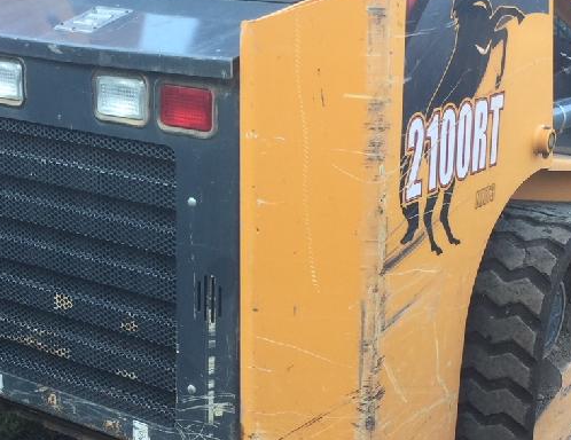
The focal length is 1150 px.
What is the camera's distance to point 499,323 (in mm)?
2668

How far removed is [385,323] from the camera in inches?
91.5

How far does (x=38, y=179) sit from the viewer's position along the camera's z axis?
2.68 meters

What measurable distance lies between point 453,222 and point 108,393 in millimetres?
905

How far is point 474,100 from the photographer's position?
2.50 metres

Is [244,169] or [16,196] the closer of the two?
[244,169]

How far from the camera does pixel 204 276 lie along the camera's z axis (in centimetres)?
246

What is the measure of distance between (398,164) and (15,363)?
3.88 feet

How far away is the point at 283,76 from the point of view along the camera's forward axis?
87.6 inches

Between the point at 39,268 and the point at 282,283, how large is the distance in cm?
72

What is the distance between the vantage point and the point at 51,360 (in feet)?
9.24

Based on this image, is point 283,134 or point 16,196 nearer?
point 283,134

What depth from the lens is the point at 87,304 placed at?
2702 millimetres

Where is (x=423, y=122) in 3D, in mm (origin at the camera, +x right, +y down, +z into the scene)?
(280, -199, 2333)

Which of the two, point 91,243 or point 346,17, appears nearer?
point 346,17

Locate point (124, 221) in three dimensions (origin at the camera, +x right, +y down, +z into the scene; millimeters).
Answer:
(-358, 4, 2571)

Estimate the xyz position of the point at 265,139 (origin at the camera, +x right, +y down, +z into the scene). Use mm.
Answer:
(-40, -160, 2275)

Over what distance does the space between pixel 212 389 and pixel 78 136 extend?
0.63 m

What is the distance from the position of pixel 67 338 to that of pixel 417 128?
102cm

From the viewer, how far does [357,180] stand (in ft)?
7.27

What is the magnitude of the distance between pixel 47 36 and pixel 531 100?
114 cm
